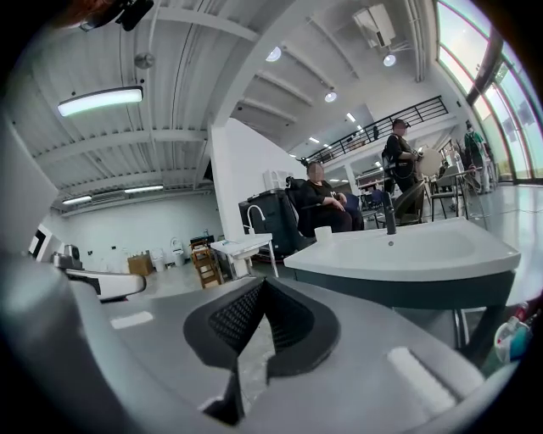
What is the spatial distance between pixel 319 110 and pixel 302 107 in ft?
3.070

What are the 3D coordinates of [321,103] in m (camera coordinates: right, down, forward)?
(2.646, -5.510, 4.935)

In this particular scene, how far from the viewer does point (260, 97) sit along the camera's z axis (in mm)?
4598

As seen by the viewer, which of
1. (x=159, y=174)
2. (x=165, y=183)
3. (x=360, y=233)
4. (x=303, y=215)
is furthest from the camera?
(x=165, y=183)

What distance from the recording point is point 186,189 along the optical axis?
4394mm

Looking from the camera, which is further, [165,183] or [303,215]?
[165,183]

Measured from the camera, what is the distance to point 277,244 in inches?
67.48

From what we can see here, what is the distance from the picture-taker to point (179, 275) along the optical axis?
2.805 m

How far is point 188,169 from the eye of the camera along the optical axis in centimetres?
340.8

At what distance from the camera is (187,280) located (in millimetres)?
2356

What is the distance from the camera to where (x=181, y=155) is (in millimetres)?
2666

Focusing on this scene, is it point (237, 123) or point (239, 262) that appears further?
point (237, 123)

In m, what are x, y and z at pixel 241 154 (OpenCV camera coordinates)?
(-0.661, -1.493, 3.000)

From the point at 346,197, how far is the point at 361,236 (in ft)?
5.194

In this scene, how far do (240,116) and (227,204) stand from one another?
5.698 metres

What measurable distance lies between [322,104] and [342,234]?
736.3 cm

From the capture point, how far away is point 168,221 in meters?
3.991

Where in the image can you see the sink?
(407, 253)
